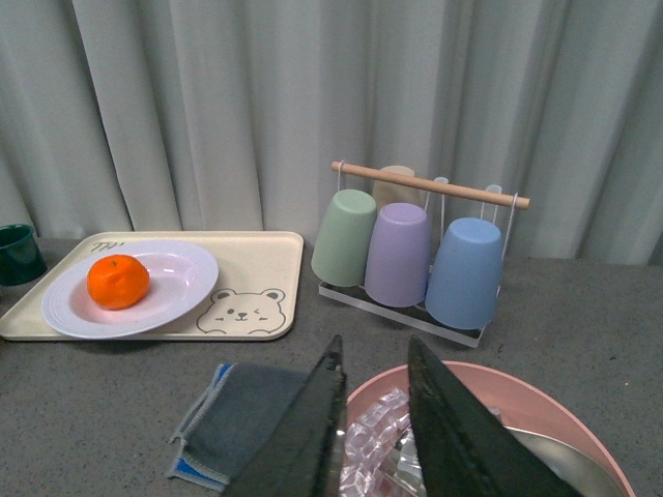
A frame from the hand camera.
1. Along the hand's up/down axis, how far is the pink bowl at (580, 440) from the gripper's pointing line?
18.7 cm down
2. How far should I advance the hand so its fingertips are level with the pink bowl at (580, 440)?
10.7 cm
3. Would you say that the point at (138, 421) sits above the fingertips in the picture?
no
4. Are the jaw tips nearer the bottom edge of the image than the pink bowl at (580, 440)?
no
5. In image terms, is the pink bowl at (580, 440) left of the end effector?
no
